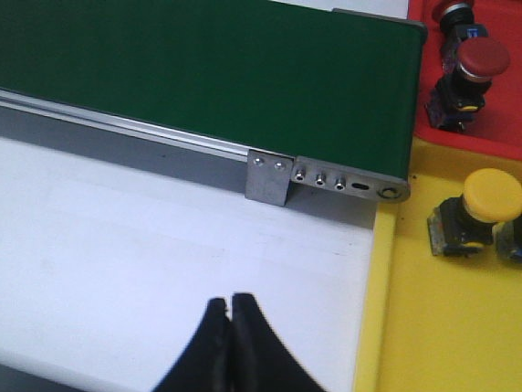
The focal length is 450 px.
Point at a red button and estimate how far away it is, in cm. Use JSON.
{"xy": [483, 57], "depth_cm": 34.2}
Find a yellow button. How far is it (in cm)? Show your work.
Position in the image: (494, 194)
Endpoints: (492, 168), (492, 222)
Size in the image = 222 - 168 = 54 px
Physical size: about 3.7 cm
Depth = focal length * physical size / size in the image = 450 * 3.7 / 54 = 30.8 cm
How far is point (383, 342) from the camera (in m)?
0.32
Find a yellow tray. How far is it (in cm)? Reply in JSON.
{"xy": [422, 366], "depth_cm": 31.3}
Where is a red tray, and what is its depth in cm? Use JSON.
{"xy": [485, 137], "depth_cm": 39.9}
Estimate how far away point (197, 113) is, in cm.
33.2
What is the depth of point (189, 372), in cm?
7.9
